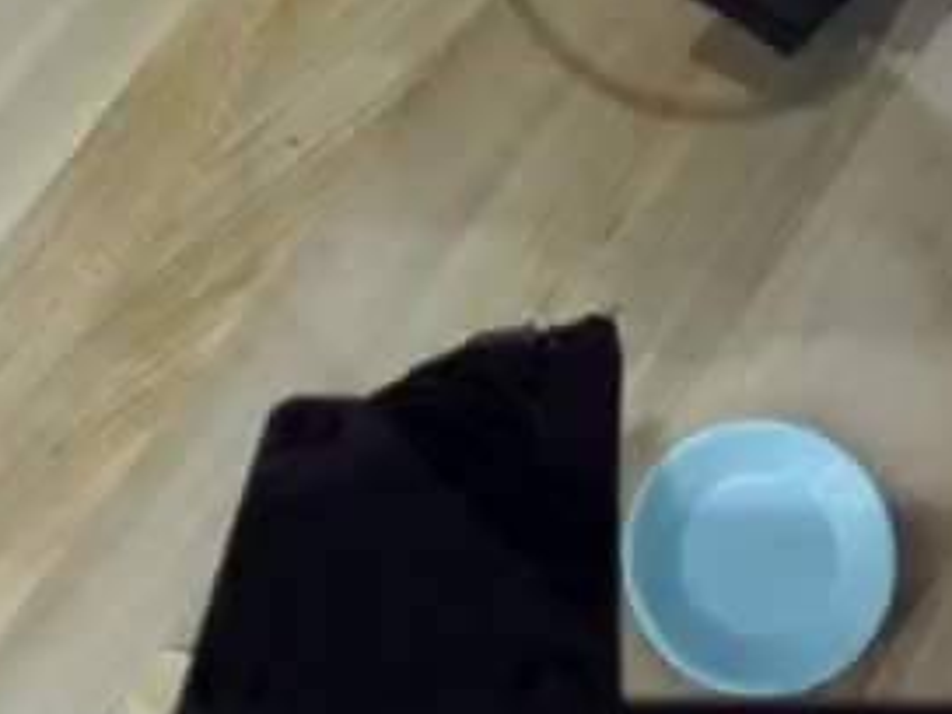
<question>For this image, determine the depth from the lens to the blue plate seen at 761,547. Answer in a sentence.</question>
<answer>Seen from the camera, the blue plate seen at 761,547 lies at a depth of 377 millimetres.</answer>
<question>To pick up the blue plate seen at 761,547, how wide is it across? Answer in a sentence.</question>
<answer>In reality, the blue plate seen at 761,547 is 77 millimetres wide.</answer>
